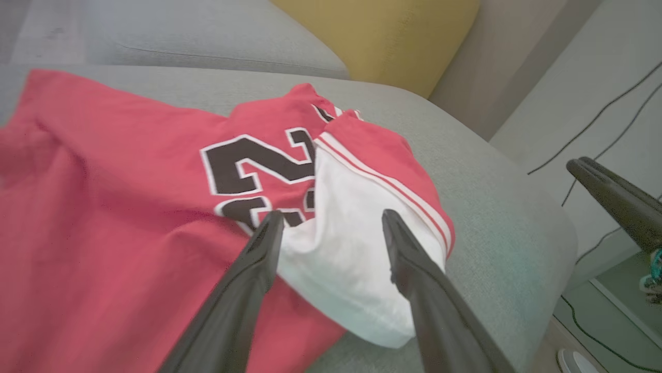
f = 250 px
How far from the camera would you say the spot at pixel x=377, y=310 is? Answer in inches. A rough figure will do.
5 inches
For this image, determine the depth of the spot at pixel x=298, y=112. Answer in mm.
192 millimeters
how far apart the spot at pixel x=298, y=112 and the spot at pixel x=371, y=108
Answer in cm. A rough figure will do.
23 centimeters
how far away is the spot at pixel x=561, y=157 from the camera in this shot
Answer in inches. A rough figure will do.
33 inches
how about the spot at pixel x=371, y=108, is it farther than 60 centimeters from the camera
No
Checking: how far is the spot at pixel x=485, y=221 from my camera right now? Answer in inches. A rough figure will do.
11 inches
